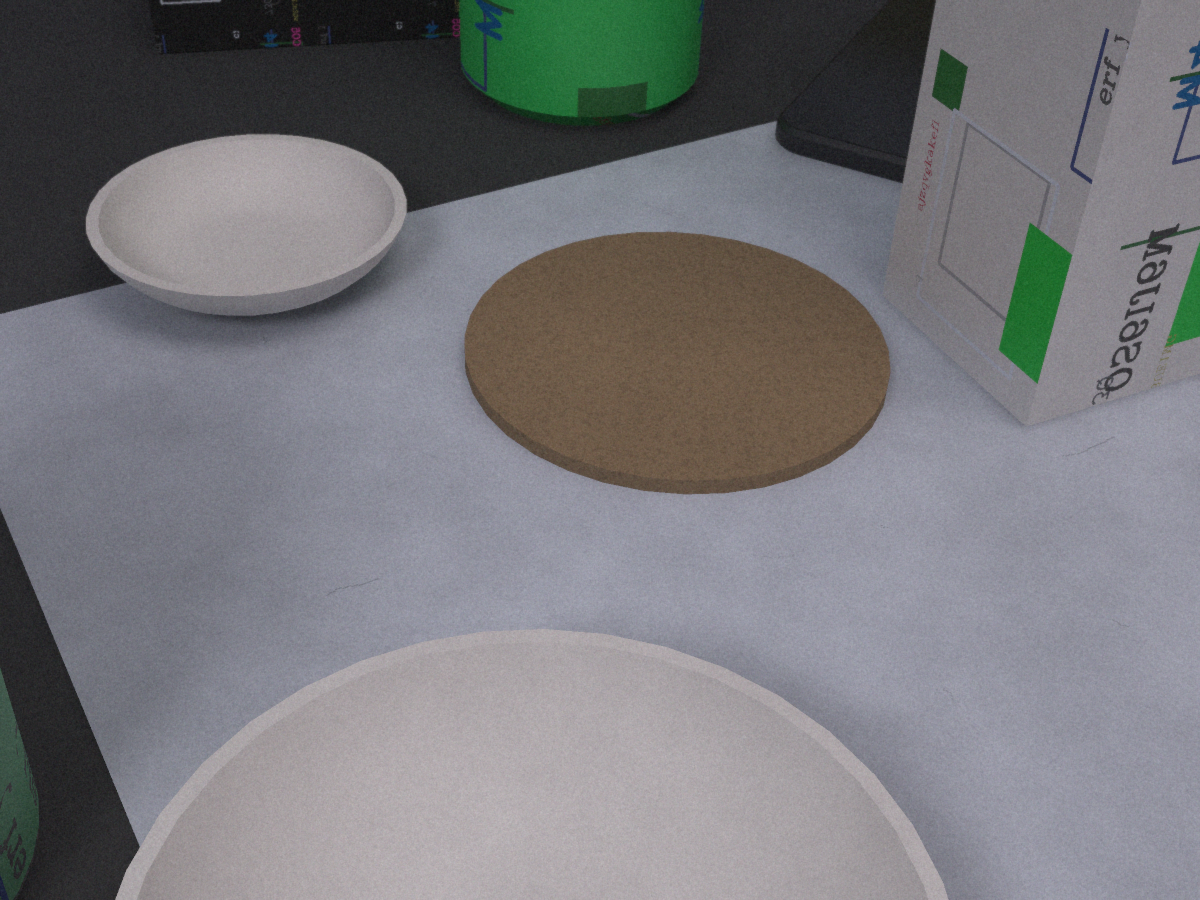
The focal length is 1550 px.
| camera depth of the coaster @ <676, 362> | 37.2 cm |
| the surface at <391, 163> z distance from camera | 45.1 cm |
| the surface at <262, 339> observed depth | 37.9 cm |
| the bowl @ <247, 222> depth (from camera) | 41.4 cm |
